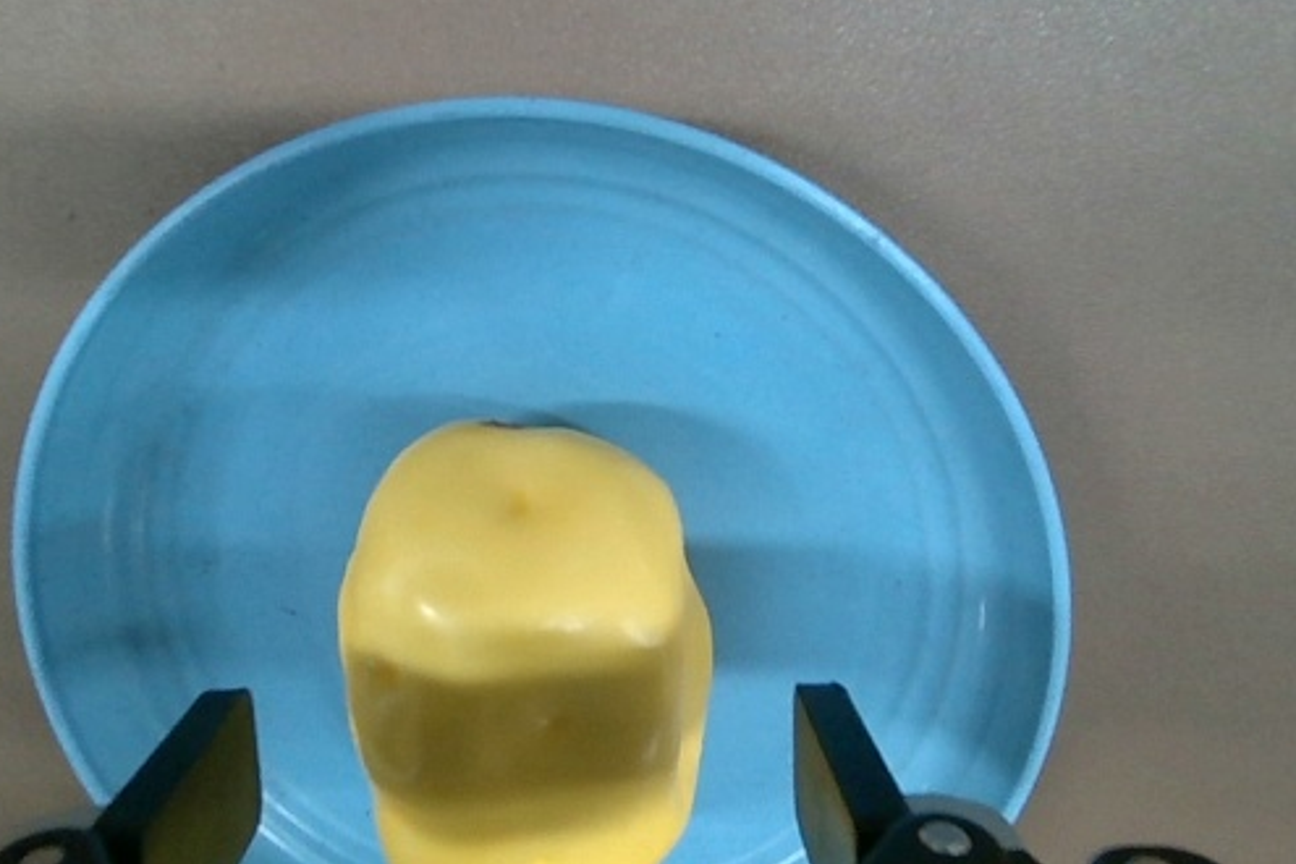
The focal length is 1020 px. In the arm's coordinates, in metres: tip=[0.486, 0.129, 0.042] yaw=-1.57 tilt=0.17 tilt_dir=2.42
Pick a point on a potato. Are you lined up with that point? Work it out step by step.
Potato: at (524, 682)
Spot straight below the gripper: (528, 736)
Error right in the image ≈ 0.000 m
Error up in the image ≈ 0.012 m
Image right, in the arm's axes = (cos(yaw), sin(yaw)) = (cos(-1.57), sin(-1.57)) = (0.001, -1.000)
Image up, in the arm's axes = (-sin(yaw), cos(yaw)) = (1.000, 0.001)
Move = error right * image right + error up * image up = 0.000 * (0.001, -1.000) + 0.012 * (1.000, 0.001) = (0.012, 0.000) m
Target = tip + move = (0.486, 0.129) + (0.012, 0.000) = (0.498, 0.129) m
Length of the move = sqrt(0.012^2 + 0.000^2) = 0.012 m
Lined up (within 0.02 m)? 0.012 < 0.02, so yes
